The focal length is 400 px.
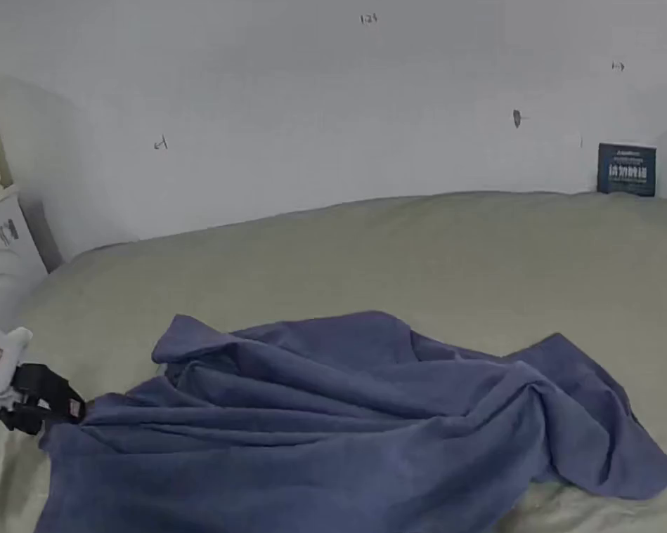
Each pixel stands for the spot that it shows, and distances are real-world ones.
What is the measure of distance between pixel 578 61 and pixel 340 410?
1003mm

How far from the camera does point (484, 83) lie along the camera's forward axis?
89.1 cm

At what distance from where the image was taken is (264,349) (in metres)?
0.369

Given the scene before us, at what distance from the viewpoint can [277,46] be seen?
3.133 feet

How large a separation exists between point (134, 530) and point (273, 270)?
49.5 cm

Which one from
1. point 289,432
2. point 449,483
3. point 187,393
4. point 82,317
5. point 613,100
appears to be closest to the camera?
point 449,483

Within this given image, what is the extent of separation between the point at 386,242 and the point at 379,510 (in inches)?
21.17

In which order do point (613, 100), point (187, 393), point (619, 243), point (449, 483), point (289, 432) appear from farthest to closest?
point (613, 100)
point (619, 243)
point (187, 393)
point (289, 432)
point (449, 483)

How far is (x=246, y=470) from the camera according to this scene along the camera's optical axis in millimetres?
265

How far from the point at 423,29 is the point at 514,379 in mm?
901

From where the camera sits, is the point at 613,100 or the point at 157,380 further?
the point at 613,100

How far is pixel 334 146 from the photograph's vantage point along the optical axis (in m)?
1.036

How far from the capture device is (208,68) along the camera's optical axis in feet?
3.307

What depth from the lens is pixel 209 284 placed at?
2.281ft

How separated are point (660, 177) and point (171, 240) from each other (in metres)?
1.364

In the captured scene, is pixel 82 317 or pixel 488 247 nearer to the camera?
pixel 488 247

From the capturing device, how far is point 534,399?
0.830 ft

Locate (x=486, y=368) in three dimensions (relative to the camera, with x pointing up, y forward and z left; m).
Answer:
(-0.081, 0.302, -0.125)

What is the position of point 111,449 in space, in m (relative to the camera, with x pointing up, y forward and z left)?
(-0.156, 0.320, 0.219)

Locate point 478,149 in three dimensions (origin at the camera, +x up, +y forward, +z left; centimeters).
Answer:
(31.2, 95.9, -35.1)

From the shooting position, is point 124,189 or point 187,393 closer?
point 187,393

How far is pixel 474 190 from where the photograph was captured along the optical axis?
967 millimetres

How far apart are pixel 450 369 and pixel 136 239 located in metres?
1.241
